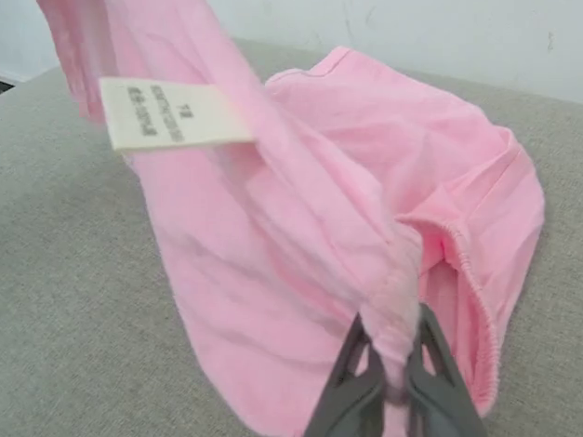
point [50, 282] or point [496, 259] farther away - Point [50, 282].
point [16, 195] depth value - 37cm.
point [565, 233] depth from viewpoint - 22cm.
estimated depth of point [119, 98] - 11cm.
